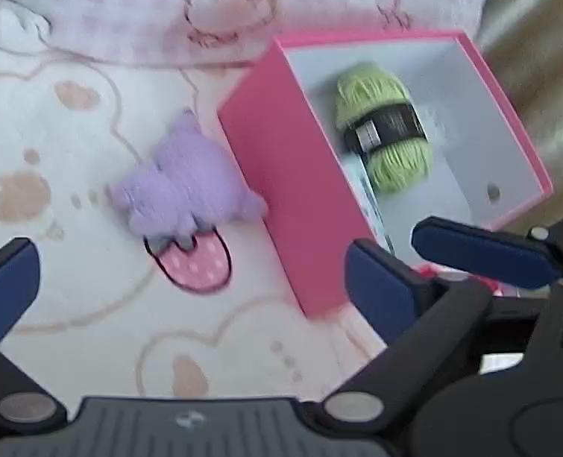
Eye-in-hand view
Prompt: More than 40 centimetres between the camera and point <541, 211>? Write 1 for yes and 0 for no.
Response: 1

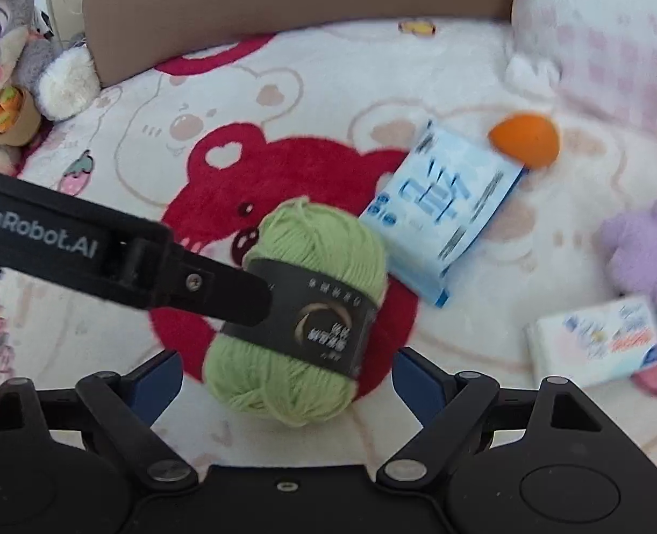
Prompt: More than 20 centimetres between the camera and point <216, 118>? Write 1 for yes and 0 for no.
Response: 1

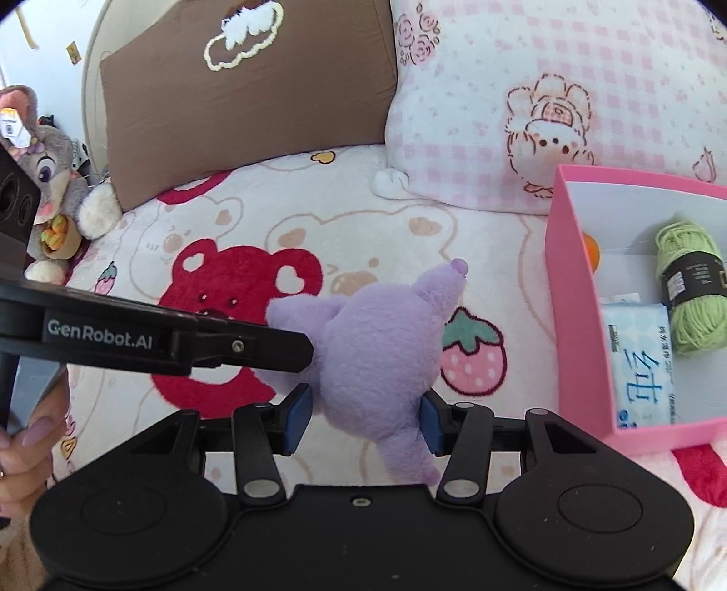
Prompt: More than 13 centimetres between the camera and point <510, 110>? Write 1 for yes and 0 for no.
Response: 1

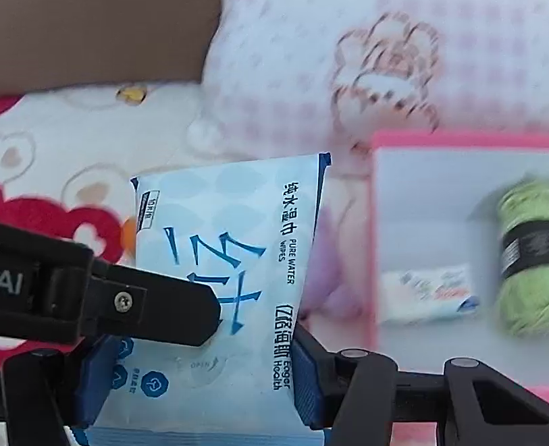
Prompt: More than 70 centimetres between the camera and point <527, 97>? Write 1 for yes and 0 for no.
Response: 0

